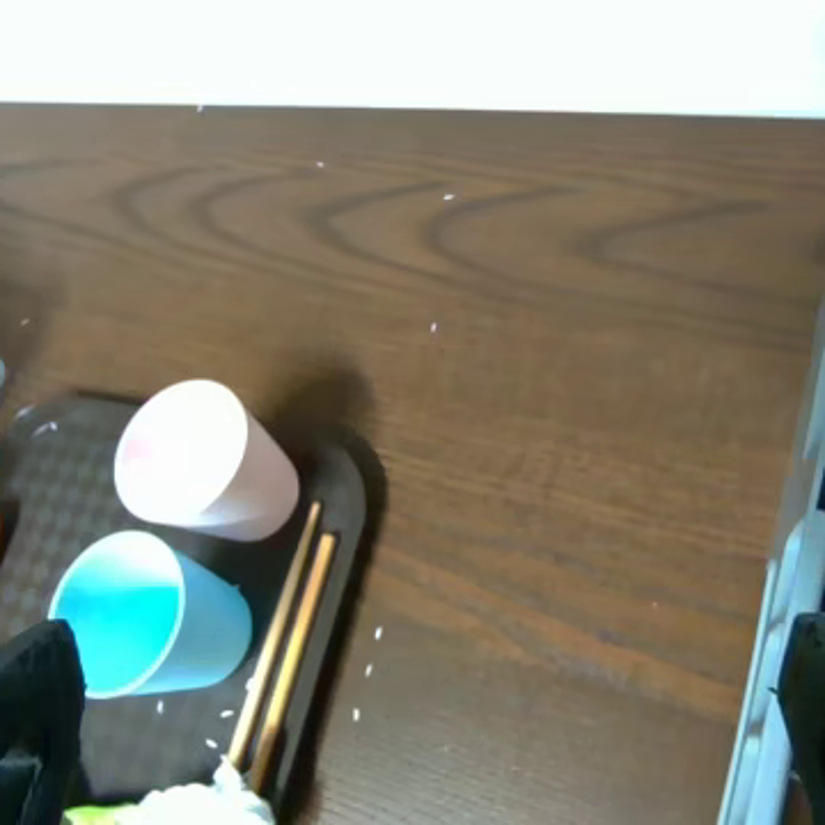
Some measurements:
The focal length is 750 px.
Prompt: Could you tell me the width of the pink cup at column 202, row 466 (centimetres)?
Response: 9.5 centimetres

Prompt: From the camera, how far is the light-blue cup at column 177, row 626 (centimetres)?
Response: 33.9 centimetres

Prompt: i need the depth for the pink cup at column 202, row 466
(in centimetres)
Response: 38.4 centimetres

